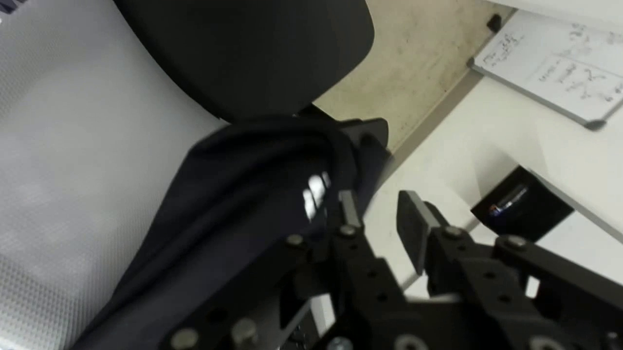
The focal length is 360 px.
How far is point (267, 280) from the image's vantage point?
0.331ft

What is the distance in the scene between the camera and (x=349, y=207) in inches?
5.96

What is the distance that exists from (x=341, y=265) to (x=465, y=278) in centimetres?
3.4

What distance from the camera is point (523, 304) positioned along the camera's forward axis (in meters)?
0.086

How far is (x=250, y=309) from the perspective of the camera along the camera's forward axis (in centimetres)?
9.0

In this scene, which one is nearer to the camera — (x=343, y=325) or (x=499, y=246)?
(x=343, y=325)

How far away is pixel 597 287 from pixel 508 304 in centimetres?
3.5

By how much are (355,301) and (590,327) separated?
68 mm

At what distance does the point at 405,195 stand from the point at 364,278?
0.084 metres

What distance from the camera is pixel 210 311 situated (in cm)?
8.9

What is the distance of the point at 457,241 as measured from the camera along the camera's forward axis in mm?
124

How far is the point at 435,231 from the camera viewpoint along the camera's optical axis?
0.437 ft

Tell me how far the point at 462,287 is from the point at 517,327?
27 mm

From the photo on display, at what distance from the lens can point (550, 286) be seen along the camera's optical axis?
0.357 feet

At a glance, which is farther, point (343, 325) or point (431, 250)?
point (431, 250)

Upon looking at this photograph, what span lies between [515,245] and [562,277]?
0.017 meters

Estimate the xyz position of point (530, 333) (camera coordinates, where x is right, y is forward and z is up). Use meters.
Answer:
(0.045, 0.074, -0.033)

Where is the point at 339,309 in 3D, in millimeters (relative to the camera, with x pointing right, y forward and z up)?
(8, 109, -41)

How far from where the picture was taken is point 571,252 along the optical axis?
4.641ft

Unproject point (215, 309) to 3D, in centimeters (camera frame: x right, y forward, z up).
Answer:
(-2.5, 9.0, -3.3)
